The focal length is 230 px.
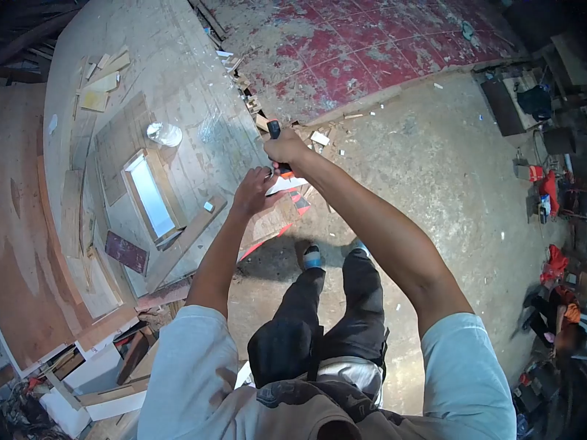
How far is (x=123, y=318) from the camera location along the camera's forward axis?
4.017 ft

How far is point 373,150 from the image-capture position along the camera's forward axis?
4.028 feet

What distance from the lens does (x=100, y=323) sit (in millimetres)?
1014

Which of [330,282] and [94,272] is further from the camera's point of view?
[330,282]

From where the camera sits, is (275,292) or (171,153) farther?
(275,292)

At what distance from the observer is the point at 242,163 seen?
588mm

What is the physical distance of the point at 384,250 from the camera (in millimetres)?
271

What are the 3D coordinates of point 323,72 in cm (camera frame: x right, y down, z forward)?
(17.4, -83.0, 106.8)

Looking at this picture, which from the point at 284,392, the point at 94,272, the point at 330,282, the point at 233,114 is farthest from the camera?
the point at 330,282

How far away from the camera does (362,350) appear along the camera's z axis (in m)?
0.538

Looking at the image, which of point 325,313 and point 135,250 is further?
point 325,313

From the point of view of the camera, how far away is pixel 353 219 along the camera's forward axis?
0.977 ft

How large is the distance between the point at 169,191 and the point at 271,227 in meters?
0.311

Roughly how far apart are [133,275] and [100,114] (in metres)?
0.674

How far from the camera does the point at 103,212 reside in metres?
0.613

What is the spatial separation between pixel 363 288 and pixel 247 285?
2.765 ft

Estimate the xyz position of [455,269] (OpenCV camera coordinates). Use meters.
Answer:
(1.170, 0.344, 1.295)

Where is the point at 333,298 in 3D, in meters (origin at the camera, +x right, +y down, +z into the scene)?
(0.261, 0.502, 1.369)

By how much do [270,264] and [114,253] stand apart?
934mm

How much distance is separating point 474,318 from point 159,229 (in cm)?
76.0

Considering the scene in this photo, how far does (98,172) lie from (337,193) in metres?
0.865

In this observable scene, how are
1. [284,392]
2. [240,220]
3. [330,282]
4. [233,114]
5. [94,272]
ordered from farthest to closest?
[330,282]
[94,272]
[233,114]
[240,220]
[284,392]

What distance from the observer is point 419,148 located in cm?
119.0
